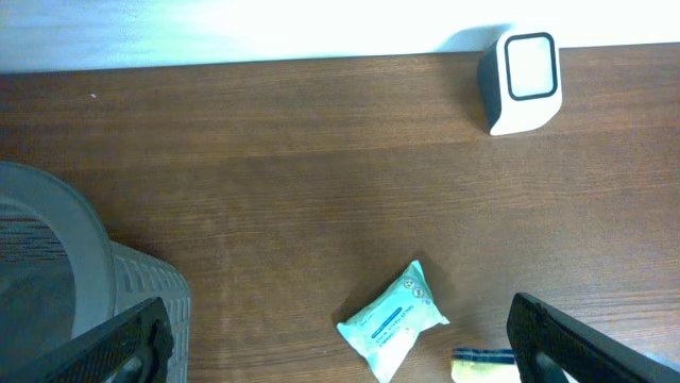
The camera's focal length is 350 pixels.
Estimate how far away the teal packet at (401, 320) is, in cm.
42.6
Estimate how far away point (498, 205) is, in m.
0.49
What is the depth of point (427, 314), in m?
0.42
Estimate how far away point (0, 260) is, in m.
0.41
